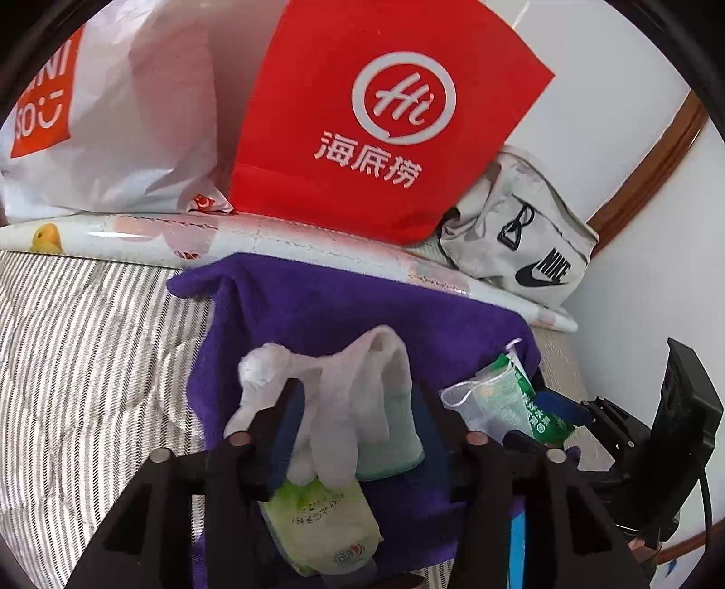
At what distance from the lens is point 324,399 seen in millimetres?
120

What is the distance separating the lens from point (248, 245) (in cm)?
18.1

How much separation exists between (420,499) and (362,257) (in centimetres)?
19.5

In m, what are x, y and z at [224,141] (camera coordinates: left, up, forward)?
(0.123, 0.159, 0.198)

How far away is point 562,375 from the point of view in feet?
1.247

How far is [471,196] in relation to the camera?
0.974 ft

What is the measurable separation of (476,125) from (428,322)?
190mm

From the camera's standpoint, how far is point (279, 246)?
0.192m

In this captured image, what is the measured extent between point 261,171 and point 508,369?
283 millimetres

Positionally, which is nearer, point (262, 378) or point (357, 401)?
point (357, 401)

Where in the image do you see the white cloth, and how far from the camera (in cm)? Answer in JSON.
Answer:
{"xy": [345, 385], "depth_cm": 11.8}

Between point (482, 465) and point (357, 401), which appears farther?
point (357, 401)

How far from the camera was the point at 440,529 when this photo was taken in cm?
15.1

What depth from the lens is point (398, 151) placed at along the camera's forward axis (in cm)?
21.0

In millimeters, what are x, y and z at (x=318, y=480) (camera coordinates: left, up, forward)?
(21, -88, 128)

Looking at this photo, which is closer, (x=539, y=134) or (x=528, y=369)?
(x=528, y=369)

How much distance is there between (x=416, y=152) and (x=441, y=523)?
0.303 meters

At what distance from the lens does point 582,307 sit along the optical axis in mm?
536
